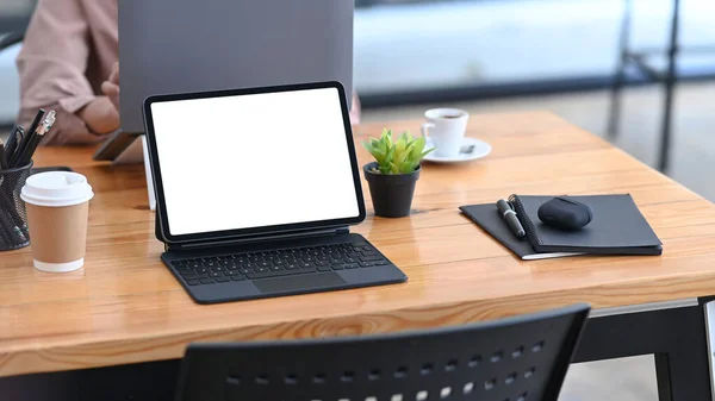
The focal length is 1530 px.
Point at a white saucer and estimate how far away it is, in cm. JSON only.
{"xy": [466, 154], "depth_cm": 223.4}
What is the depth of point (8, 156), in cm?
182.6
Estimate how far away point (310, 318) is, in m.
1.646
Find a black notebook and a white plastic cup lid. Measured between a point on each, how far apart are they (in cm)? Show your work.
Black notebook: pixel (592, 238), depth ~ 182.6 cm
White plastic cup lid: pixel (56, 189), depth ~ 173.3 cm
Difference in the image plane ~ 62.3 cm
Depth difference = 182.6 - 173.3 = 9.3 cm
Total distance = sqrt(difference in the image plane**2 + depth difference**2) = sqrt(62.3**2 + 9.3**2) = 63.0 cm
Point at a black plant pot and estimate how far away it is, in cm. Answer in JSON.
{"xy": [391, 192], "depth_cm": 194.8}
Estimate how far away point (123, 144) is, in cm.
215.6
